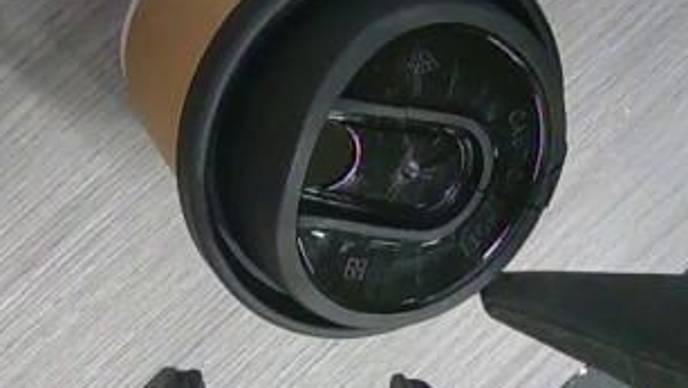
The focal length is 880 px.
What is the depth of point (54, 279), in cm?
26.9
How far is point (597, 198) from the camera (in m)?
0.372
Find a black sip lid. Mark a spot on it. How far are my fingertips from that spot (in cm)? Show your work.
Where the fingertips would meet: pixel (293, 386), depth ≈ 14.9 cm
Black sip lid: pixel (373, 133), depth ≈ 17.3 cm
Ahead = object depth − fingertip depth = 17.3 − 14.9 = 2.4 cm
Right of the fingertips ≈ 1.5 cm
Down from the fingertips ≈ -4.7 cm
Total distance = √(ahead² + right² + down²) = √(2.4² + 1.5² + (-4.7)²) = 5.5 cm
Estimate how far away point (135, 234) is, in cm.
27.6
